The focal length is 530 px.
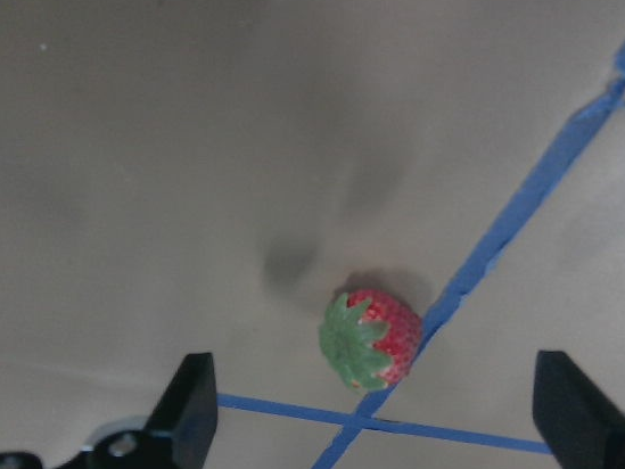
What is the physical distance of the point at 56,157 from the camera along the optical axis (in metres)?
0.142

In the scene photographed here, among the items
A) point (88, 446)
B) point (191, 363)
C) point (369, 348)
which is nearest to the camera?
point (191, 363)

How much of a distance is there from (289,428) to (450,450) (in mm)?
81

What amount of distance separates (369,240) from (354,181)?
2.3 cm

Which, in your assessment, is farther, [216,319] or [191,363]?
[216,319]

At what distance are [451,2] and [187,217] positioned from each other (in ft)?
0.296

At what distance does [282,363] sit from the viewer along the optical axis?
0.671 feet

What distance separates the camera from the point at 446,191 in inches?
5.91

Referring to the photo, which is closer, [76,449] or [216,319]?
[216,319]

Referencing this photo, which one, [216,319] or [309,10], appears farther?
[216,319]

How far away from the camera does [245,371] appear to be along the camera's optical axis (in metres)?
0.207

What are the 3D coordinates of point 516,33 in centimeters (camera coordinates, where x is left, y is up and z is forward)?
(-4.7, 4.6, 12.1)

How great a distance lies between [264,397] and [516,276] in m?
0.112

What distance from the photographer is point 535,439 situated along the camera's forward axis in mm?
250

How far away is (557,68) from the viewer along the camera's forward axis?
126 millimetres

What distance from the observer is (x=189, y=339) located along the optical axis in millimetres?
193

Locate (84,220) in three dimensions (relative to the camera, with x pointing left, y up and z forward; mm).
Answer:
(65, 4, 156)

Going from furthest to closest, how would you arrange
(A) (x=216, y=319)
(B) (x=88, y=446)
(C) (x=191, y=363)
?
(B) (x=88, y=446) → (A) (x=216, y=319) → (C) (x=191, y=363)

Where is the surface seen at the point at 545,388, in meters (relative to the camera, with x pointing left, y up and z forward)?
(-0.060, -0.040, 0.134)

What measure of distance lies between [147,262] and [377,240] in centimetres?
7.1

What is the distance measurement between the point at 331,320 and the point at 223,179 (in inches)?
2.18

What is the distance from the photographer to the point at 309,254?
0.166m

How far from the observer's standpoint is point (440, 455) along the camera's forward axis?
0.259m
